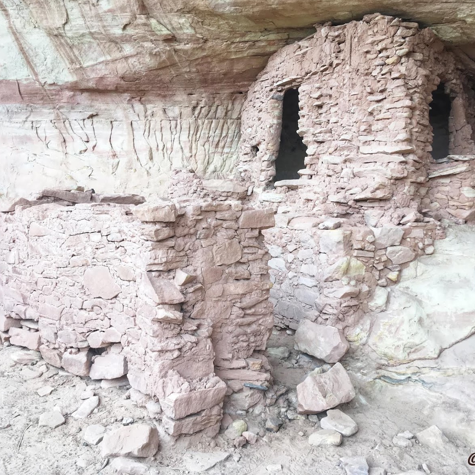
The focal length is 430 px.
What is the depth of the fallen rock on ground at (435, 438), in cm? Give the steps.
Opposite edges: (430, 425), (449, 449)
Actual size ≈ 22.2 cm
Size in the image = √((449 - 430)² + (449 - 425)²) = 31 px
Distance = focal length × actual size / size in the image = 430 × 22.2 / 31 = 307.9 cm
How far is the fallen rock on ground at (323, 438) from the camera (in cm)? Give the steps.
Opposite edges: (308, 438), (342, 437)
Actual size ≈ 24.2 cm
Size in the image = √((342 - 308)² + (438 - 437)²) = 34 px
Distance = focal length × actual size / size in the image = 430 × 24.2 / 34 = 306.1 cm
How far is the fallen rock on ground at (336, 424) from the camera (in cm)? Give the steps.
Opposite edges: (321, 418), (357, 431)
Actual size ≈ 28.2 cm
Size in the image = √((357 - 321)² + (431 - 418)²) = 38 px
Distance = focal length × actual size / size in the image = 430 × 28.2 / 38 = 319.1 cm
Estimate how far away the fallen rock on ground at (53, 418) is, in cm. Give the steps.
Opposite edges: (38, 419), (65, 419)
Actual size ≈ 18.7 cm
Size in the image = 65 - 38 = 27 px
Distance = focal length × actual size / size in the image = 430 × 18.7 / 27 = 297.8 cm
